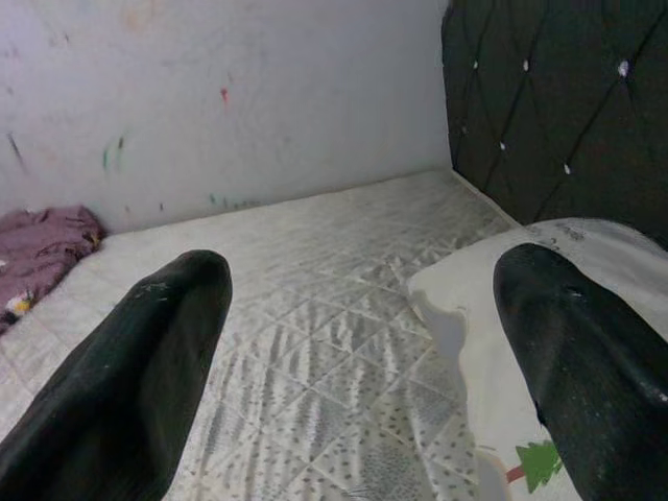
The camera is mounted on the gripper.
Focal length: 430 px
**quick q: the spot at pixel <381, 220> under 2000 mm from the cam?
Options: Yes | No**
Yes

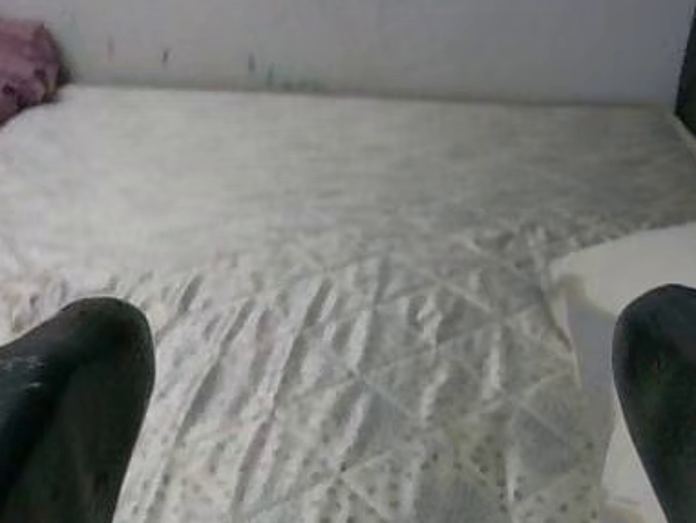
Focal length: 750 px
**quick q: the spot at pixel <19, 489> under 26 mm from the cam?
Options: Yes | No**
No

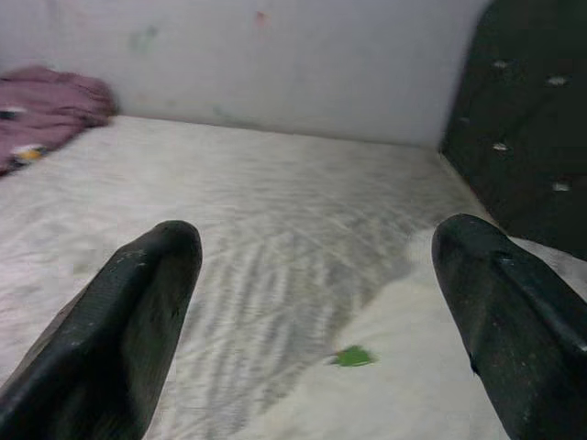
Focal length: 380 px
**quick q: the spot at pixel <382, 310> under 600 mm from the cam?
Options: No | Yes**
Yes

